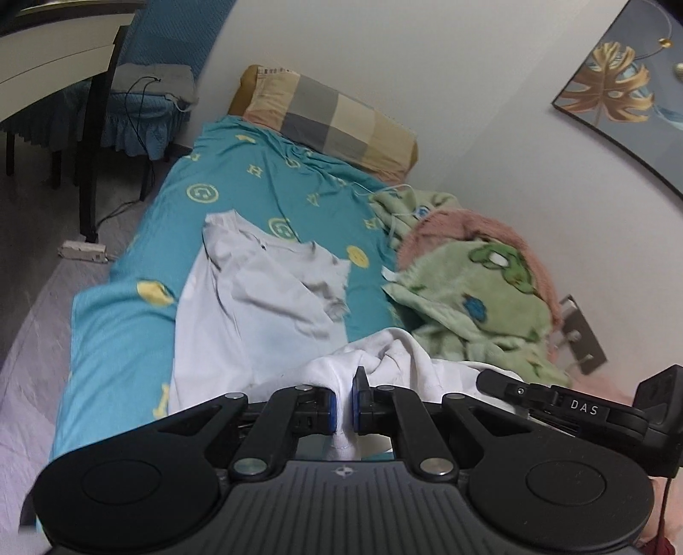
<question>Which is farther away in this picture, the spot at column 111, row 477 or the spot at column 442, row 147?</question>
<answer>It would be the spot at column 442, row 147.</answer>
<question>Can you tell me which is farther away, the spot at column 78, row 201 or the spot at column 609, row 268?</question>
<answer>Farther: the spot at column 78, row 201</answer>
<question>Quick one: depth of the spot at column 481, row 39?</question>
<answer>The depth is 101.8 cm.</answer>
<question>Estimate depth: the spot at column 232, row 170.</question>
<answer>Depth: 73.6 cm.</answer>
